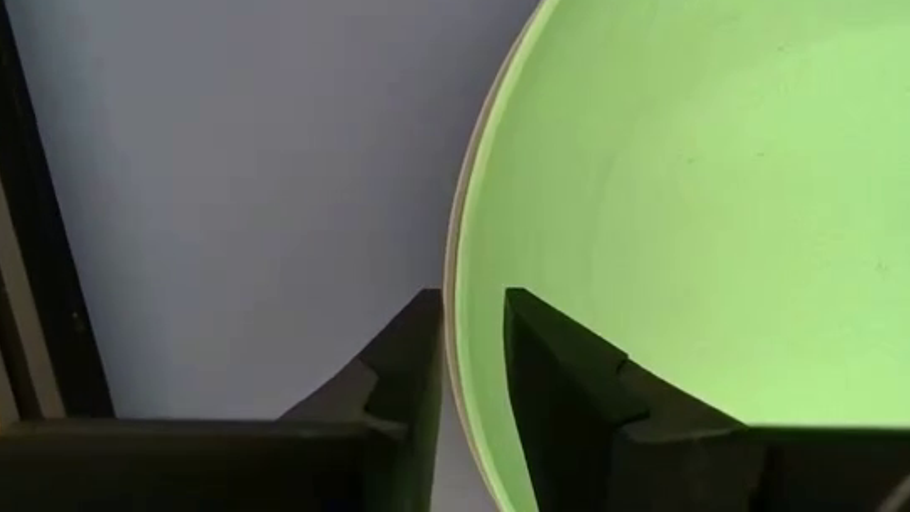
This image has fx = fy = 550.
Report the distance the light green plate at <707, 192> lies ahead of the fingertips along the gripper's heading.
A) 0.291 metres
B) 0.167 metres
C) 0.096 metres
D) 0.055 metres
D)
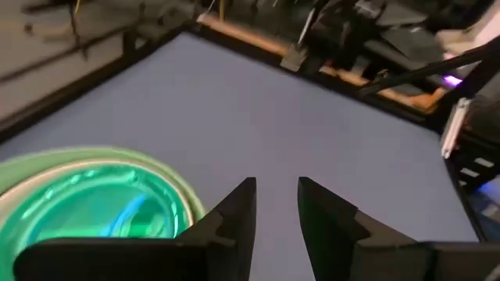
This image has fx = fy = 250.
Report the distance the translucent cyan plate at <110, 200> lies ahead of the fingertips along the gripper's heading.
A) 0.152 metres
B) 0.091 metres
A)
